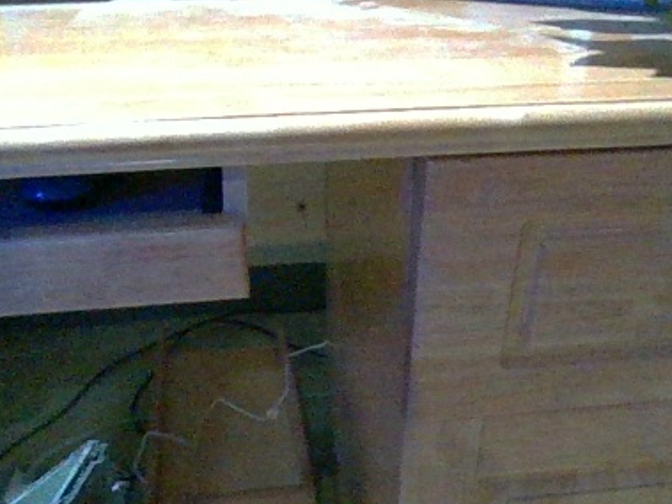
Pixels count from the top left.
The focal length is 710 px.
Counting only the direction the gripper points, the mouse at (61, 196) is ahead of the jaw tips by two hundred ninety-five millimetres.
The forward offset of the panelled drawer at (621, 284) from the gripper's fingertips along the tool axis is three hundred twenty-seven millimetres.
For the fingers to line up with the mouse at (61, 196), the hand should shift one hundred sixty-two millimetres to the left.
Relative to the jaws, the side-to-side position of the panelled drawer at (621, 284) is one hundred seventy-five millimetres to the right.
